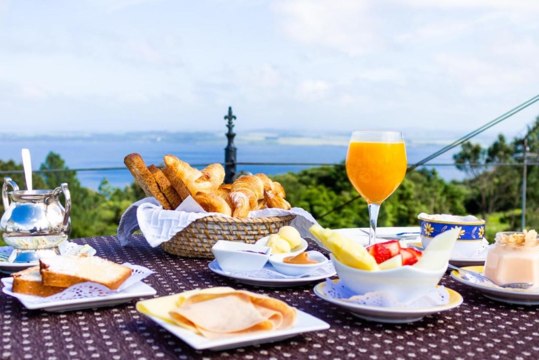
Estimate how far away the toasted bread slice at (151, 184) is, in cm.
127.5
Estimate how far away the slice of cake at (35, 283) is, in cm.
76.1
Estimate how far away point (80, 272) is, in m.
0.782
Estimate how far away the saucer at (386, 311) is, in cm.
70.0
